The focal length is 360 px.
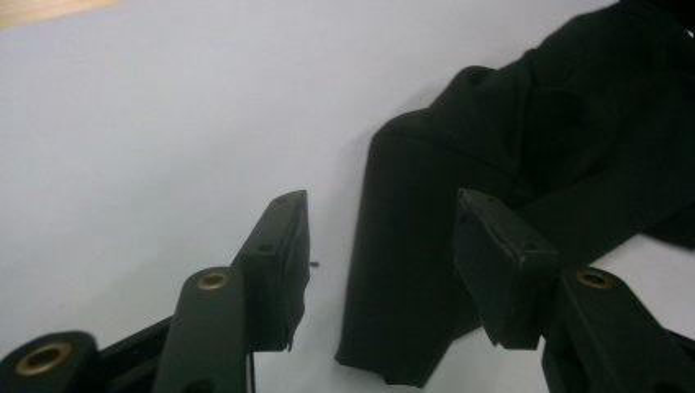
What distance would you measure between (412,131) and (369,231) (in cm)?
6.0

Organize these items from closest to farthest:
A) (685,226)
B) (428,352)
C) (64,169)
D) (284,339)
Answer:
1. (284,339)
2. (428,352)
3. (64,169)
4. (685,226)

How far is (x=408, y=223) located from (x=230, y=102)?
0.135 metres

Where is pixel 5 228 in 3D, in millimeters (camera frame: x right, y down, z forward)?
(-151, 14, 156)

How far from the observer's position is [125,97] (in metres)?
0.210

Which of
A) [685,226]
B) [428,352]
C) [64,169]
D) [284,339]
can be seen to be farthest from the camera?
[685,226]

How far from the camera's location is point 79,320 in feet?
0.462

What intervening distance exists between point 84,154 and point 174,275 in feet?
0.288

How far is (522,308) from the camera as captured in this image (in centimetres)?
6.9

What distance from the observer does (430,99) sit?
9.97 inches

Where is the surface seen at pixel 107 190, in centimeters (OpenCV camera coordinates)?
(-11.9, -0.3, 17.4)

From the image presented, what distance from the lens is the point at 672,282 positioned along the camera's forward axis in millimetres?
196

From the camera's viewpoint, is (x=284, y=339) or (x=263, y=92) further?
(x=263, y=92)

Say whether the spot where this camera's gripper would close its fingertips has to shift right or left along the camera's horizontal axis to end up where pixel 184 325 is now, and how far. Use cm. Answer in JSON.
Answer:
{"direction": "left", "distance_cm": 3.6}

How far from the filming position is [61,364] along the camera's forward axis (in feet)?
0.166

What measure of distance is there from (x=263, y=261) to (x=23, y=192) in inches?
6.60

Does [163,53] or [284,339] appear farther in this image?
[163,53]

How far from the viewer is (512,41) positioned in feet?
1.042

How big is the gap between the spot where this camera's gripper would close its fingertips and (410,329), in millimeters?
60

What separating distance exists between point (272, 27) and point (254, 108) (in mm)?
92

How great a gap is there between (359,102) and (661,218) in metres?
0.188

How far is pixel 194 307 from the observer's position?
6.1 cm

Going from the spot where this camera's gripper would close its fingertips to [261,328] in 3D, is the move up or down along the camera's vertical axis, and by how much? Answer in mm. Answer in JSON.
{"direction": "down", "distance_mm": 20}

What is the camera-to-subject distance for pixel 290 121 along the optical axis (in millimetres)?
220

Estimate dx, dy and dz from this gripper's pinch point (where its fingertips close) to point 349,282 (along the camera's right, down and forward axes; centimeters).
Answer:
(-0.9, 3.3, 5.2)

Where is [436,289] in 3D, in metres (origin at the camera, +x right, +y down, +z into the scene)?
(0.039, 0.041, 0.156)

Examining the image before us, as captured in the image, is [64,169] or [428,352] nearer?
[428,352]
